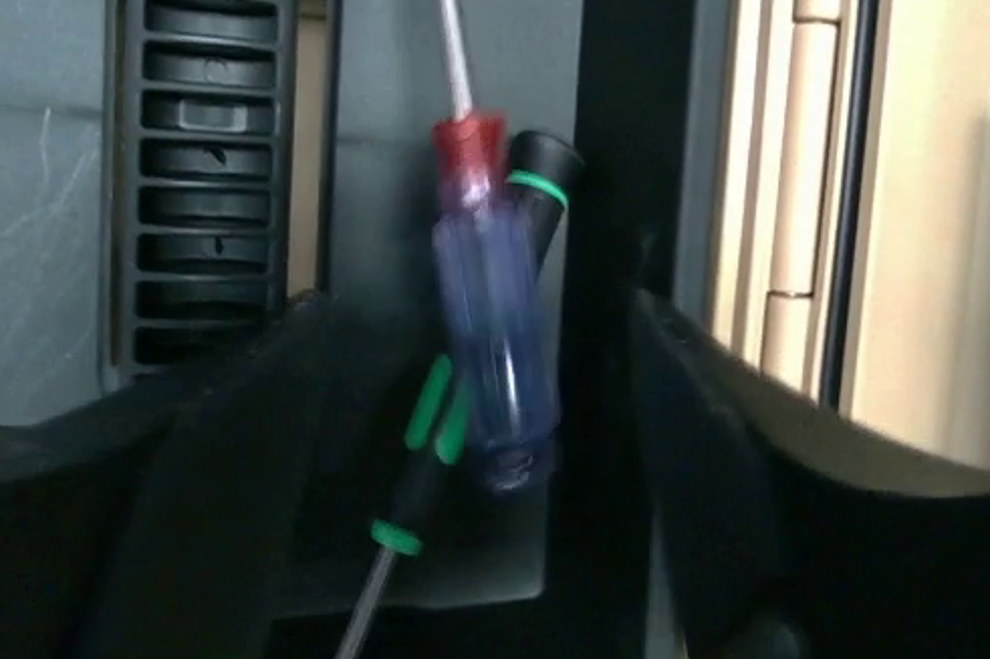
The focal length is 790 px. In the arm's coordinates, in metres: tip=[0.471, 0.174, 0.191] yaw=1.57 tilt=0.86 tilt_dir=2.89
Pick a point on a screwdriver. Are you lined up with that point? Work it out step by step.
Screwdriver: pixel (497, 315)
Spot straight below the gripper: (473, 309)
Gap right in the image ≈ 0.004 m
Gap up in the image ≈ -0.001 m
Image right, in the arm's axes = (cos(yaw), sin(yaw)) = (cos(1.57), sin(1.57)) = (0.001, 1.000)
Image up, in the arm's axes = (-sin(yaw), cos(yaw)) = (-1.000, 0.001)
Move = gap right × image right + gap up × image up = 0.004 × (0.001, 1.000) + (-0.001) × (-1.000, 0.001) = (0.001, 0.004) m
Goal = tip + move = (0.471, 0.174) + (0.001, 0.004) = (0.472, 0.178) m
Distance to move = √(0.001² + 0.004²) = 0.004 m
Lined up (within 0.02 m)? 0.004 < 0.02, so yes
